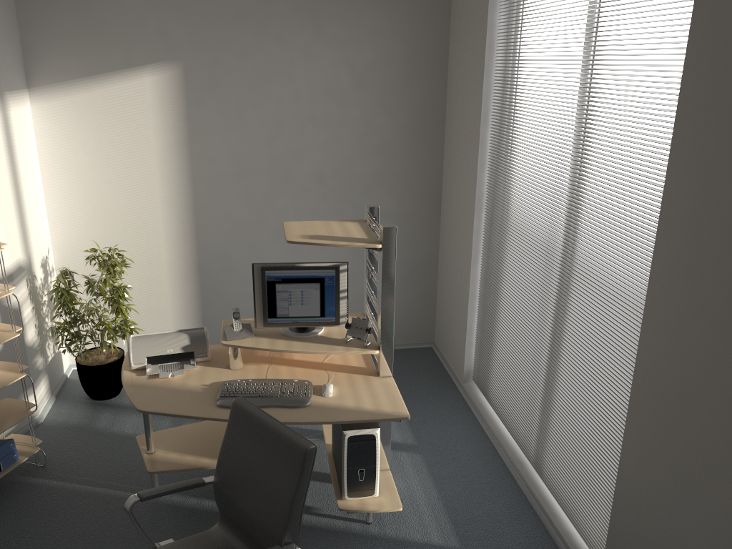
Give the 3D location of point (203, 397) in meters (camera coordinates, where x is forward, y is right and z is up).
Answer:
(3.19, -0.82, -0.62)

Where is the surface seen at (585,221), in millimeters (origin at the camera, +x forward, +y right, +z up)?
(3036, 1053, 252)

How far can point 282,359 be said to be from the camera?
3.60 m

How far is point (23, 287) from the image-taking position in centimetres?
414

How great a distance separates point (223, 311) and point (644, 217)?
347 centimetres

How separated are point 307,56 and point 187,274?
1897 millimetres

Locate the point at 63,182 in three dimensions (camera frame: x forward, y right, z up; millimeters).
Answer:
(4608, -2195, 668)

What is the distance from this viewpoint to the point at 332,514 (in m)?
3.46

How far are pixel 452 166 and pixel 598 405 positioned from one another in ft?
7.80

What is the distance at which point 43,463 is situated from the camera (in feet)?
12.7

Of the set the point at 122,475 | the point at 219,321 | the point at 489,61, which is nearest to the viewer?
the point at 122,475

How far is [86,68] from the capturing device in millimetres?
4399

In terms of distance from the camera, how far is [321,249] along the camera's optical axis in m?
5.09

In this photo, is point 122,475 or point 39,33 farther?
point 39,33

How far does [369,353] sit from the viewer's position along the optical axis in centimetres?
336

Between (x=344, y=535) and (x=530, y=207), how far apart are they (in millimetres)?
2060

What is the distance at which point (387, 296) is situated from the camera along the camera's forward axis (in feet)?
10.8

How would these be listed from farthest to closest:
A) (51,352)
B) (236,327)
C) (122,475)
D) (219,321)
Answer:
(219,321), (51,352), (122,475), (236,327)

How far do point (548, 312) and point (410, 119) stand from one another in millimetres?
2116

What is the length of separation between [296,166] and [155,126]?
1.05 metres

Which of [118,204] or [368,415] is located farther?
[118,204]

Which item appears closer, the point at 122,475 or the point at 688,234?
the point at 688,234

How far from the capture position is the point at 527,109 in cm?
388
